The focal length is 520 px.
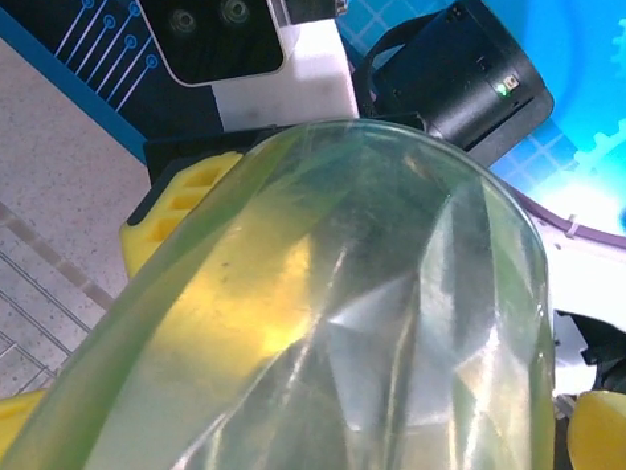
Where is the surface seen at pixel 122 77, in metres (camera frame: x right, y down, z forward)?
(-0.264, -0.218, 0.712)

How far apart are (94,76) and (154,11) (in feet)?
2.09

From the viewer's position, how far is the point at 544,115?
9.18 inches

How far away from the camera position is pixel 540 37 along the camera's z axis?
22.77 inches

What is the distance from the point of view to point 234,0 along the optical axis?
15.0 cm

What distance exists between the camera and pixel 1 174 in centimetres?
52.6

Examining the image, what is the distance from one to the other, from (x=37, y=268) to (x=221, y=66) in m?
0.41

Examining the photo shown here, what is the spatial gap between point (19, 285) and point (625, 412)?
499mm

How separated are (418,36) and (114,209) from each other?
0.47 m

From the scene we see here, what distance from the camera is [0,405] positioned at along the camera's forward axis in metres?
0.08

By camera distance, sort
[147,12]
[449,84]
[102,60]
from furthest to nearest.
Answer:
[102,60], [449,84], [147,12]

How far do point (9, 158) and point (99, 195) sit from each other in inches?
3.90

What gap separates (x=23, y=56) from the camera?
2.198ft

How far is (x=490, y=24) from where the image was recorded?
21.1 centimetres

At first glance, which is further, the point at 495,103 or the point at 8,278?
the point at 8,278

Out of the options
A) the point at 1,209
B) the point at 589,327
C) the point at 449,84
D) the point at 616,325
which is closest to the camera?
the point at 449,84

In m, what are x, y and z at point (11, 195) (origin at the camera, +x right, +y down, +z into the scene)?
(-0.304, -0.040, 0.519)

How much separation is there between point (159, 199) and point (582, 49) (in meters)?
0.59

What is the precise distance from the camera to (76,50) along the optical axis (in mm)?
709

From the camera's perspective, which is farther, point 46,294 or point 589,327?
point 46,294

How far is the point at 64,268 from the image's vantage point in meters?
0.51

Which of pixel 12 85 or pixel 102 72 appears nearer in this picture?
pixel 12 85

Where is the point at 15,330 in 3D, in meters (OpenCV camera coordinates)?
(-0.253, 0.081, 0.438)
